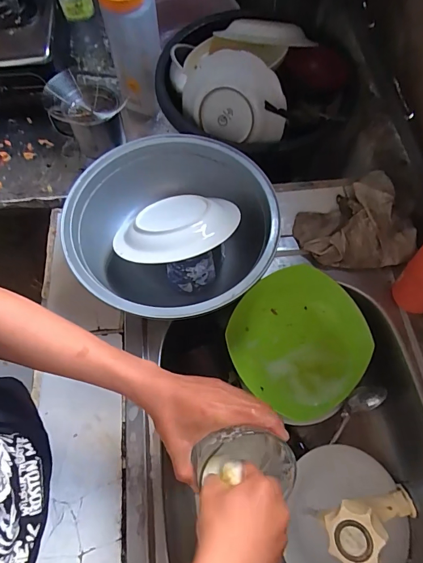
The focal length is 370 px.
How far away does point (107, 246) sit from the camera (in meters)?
0.598

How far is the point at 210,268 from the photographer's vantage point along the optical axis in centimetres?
54.2

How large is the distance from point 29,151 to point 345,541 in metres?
1.036

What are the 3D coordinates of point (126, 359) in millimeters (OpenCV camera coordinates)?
(-94, 87, 407)

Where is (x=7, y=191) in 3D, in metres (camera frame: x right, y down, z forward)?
(-0.503, -0.221, 0.901)

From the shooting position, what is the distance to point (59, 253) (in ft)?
2.022

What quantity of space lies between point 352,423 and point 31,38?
108.3 cm

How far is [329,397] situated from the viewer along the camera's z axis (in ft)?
1.839

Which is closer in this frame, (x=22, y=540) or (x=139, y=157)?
(x=22, y=540)

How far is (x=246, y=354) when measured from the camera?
0.565m

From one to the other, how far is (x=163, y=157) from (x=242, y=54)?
23.6 centimetres

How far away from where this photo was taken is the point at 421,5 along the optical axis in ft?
2.213

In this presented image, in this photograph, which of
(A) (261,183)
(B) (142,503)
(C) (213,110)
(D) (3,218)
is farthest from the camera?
(D) (3,218)

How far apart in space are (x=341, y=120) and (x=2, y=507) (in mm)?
797

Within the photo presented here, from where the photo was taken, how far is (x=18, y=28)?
0.879 metres

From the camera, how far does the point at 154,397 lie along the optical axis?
0.384 metres

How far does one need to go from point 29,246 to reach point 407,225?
122.5 centimetres

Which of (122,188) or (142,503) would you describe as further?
(122,188)

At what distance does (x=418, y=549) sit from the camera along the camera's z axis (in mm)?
518

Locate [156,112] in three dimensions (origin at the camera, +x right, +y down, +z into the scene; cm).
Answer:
(-15.1, -46.6, 100.6)

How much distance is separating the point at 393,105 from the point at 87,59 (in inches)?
35.14

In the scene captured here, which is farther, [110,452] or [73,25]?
[73,25]

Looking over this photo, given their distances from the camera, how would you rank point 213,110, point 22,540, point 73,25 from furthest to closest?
point 73,25, point 213,110, point 22,540
